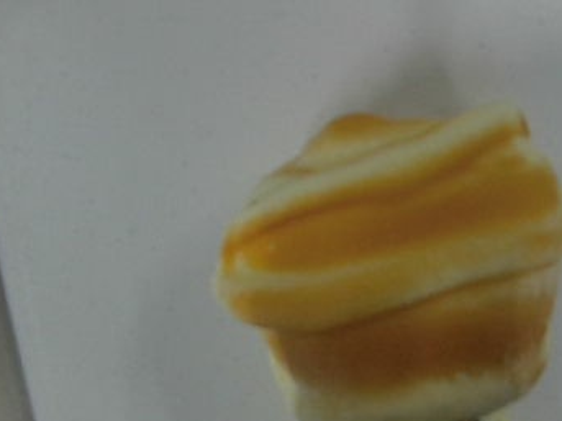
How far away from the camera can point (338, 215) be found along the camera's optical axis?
0.122 metres

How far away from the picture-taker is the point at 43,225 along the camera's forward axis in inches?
6.52

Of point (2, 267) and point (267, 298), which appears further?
point (2, 267)

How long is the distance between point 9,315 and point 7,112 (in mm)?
46

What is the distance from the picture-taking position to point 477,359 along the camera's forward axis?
0.123 metres

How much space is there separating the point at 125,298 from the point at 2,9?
2.55 inches

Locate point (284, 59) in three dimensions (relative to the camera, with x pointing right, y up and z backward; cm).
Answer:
(0.1, 3.0, -14.9)

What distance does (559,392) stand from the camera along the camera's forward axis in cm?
17.2

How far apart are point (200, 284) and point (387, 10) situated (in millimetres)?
71

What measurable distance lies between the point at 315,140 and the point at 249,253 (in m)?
0.024

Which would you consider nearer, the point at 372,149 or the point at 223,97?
the point at 372,149

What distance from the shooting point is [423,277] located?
119 mm

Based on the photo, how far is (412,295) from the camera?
119 millimetres

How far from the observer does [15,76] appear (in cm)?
15.4

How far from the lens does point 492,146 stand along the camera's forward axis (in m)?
0.124

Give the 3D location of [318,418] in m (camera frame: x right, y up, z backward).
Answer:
(0.006, -0.034, -0.127)

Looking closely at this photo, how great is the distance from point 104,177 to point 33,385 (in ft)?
0.176

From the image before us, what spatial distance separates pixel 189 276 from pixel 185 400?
3.2cm

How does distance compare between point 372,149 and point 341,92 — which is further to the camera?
point 341,92

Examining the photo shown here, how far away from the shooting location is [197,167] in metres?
0.159

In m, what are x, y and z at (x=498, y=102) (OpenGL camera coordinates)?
(0.044, 0.022, -0.149)
